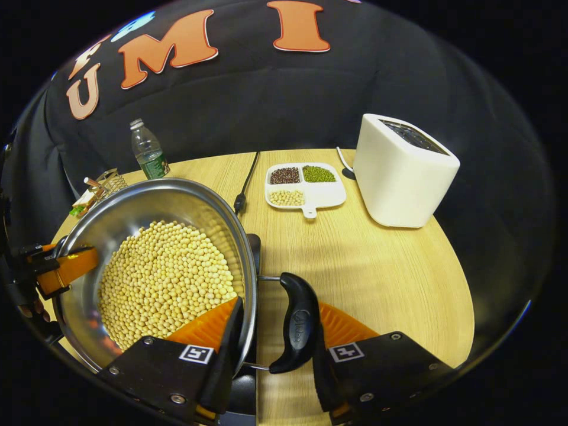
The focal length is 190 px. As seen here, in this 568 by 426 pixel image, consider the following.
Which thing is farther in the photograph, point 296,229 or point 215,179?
point 215,179

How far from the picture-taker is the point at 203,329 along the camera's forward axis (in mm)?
79

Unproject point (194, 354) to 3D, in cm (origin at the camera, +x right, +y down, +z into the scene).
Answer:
(-3.4, 6.3, 5.1)

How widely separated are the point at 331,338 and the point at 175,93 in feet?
2.147

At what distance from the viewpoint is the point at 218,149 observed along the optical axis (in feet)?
1.843

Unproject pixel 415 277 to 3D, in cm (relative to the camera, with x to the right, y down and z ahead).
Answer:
(19.5, 9.9, 22.2)

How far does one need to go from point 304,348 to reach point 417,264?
9.76 inches

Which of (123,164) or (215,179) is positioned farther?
(123,164)

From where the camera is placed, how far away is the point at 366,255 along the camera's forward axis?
254mm

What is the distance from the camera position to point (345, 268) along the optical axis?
240 millimetres

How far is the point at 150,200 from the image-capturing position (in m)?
0.190

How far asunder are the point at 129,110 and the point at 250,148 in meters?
0.455

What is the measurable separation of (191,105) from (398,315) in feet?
2.279

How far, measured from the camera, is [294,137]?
547mm

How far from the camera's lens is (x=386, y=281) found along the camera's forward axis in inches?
8.73

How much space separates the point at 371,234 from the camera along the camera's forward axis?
0.922 feet

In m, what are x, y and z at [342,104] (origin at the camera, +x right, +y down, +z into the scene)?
(0.175, -0.355, 0.461)

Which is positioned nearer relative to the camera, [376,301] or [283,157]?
[376,301]

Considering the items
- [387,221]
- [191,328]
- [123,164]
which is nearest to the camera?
[191,328]

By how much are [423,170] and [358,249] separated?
0.157 m

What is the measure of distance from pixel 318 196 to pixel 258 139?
1.118ft

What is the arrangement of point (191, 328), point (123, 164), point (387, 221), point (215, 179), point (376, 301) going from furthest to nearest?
point (123, 164)
point (215, 179)
point (387, 221)
point (376, 301)
point (191, 328)

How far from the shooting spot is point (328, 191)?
0.331 meters
